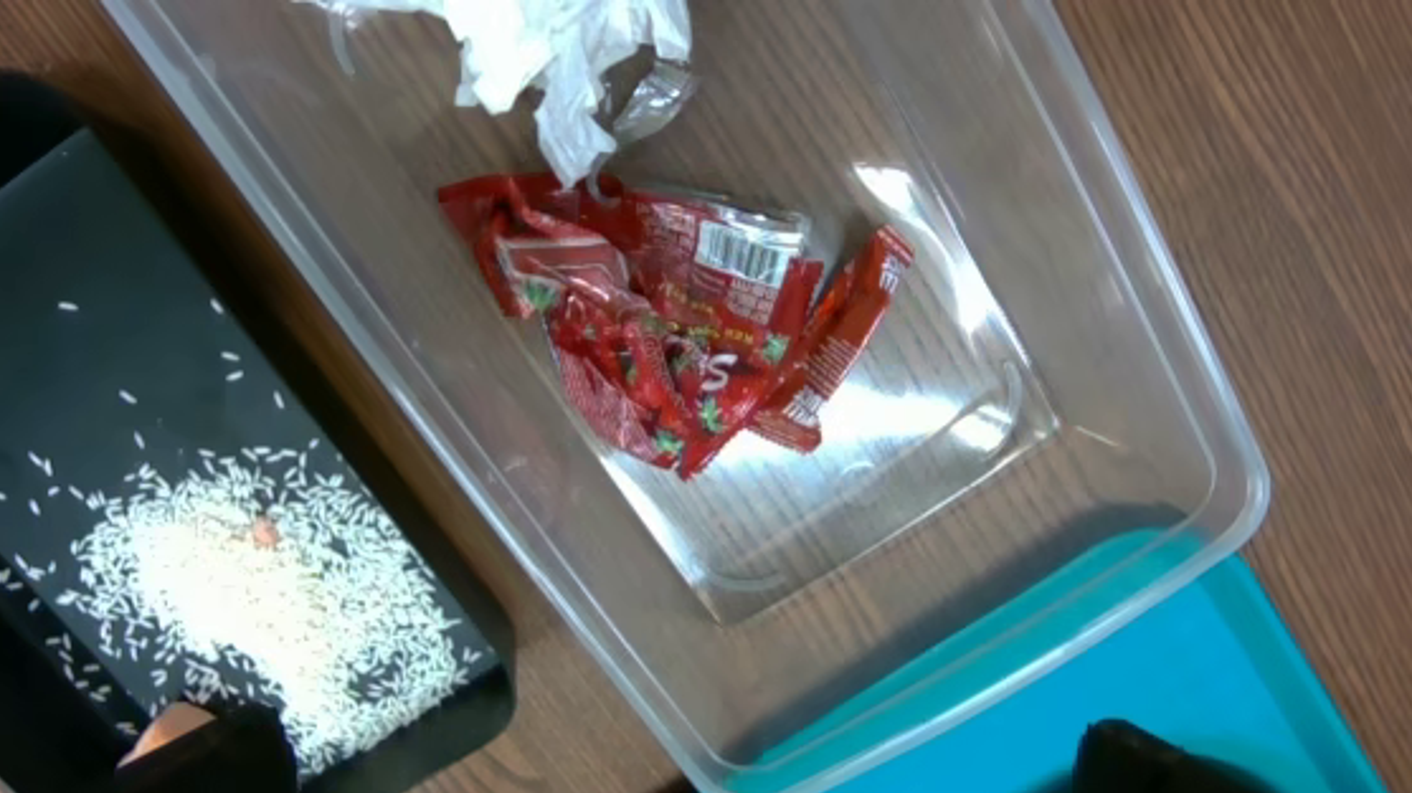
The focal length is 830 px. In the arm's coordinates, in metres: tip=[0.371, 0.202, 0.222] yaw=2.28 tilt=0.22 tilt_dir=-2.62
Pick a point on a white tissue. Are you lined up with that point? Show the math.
White tissue: at (538, 41)
Where the gripper would land: (657, 418)
Error right in the picture ≈ -0.035 m
Error up in the picture ≈ 0.116 m
Picture right, in the arm's axes = (cos(yaw), sin(yaw)) = (cos(2.28), sin(2.28)) = (-0.651, 0.759)
Picture up, in the arm's axes = (-sin(yaw), cos(yaw)) = (-0.759, -0.651)
Move = error right × picture right + error up × picture up = -0.035 × (-0.651, 0.759) + 0.116 × (-0.759, -0.651) = (-0.065, -0.102) m
Goal = tip + move = (0.371, 0.202) + (-0.065, -0.102) = (0.306, 0.100) m
Distance to move = √((-0.065)² + (-0.102)²) = 0.121 m
Lined up (within 0.02 m)? 0.121 ≥ 0.02, so no
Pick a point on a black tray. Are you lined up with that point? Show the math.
Black tray: at (19, 229)
Where the gripper would land: (657, 418)
Error right in the picture ≈ -0.229 m
Error up in the picture ≈ 0.062 m
Picture right, in the arm's axes = (cos(yaw), sin(yaw)) = (cos(2.28), sin(2.28)) = (-0.651, 0.759)
Picture up, in the arm's axes = (-sin(yaw), cos(yaw)) = (-0.759, -0.651)
Move = error right × picture right + error up × picture up = -0.229 × (-0.651, 0.759) + 0.062 × (-0.759, -0.651) = (0.102, -0.214) m
Goal = tip + move = (0.371, 0.202) + (0.102, -0.214) = (0.473, -0.012) m
Distance to move = √(0.102² + (-0.214)²) = 0.237 m
Lined up (within 0.02 m)? 0.237 ≥ 0.02, so no
